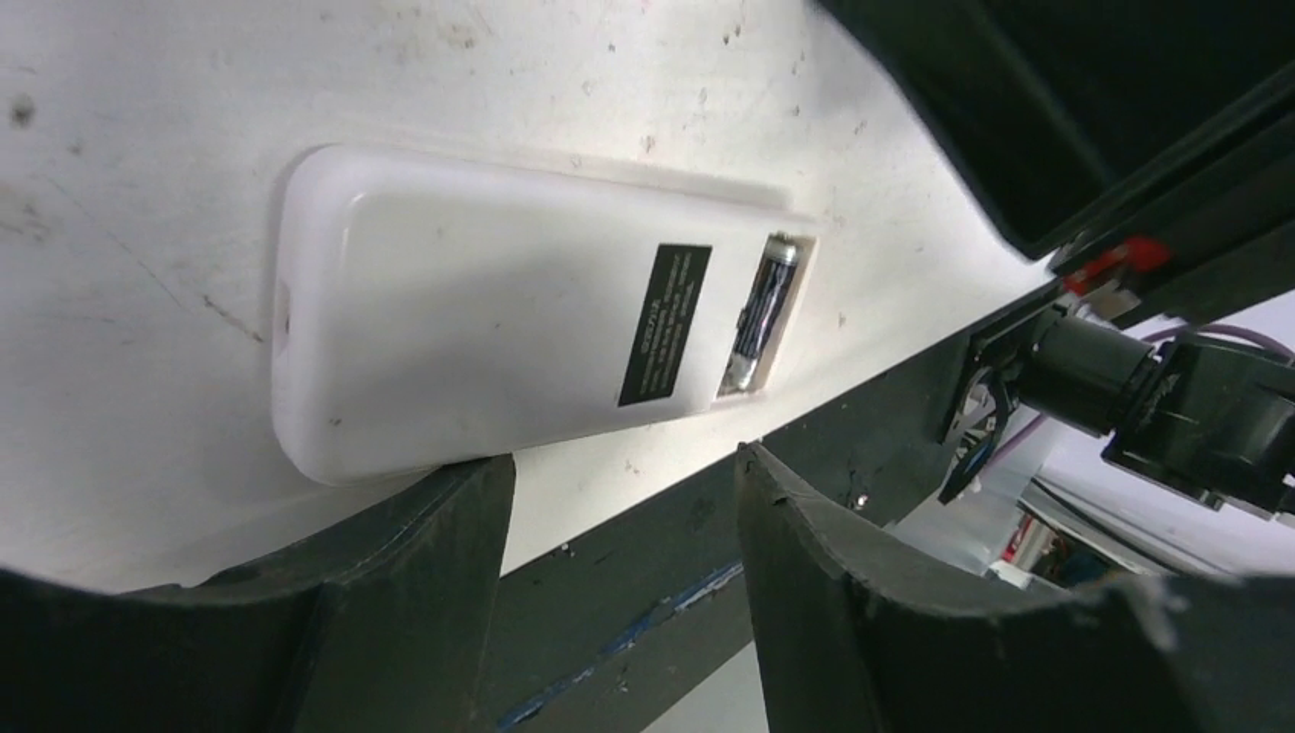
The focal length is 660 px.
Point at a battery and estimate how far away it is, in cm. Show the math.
Pixel: (779, 260)
Opposite edges: (733, 392), (788, 239)
Size in the image = √((788 - 733)² + (392 - 239)²) = 163 px
Physical size ≈ 4.3 cm
Depth = focal length · physical size / size in the image = 660 · 4.3 / 163 = 17.4 cm
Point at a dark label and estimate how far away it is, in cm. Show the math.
Pixel: (672, 297)
Opposite edges: (644, 401), (685, 245)
Size in the image = √((685 - 644)² + (401 - 245)²) = 161 px
Physical size ≈ 3.6 cm
Depth = focal length · physical size / size in the image = 660 · 3.6 / 161 = 14.8 cm
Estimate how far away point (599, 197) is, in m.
0.119
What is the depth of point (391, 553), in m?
0.082
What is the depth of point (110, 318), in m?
0.090
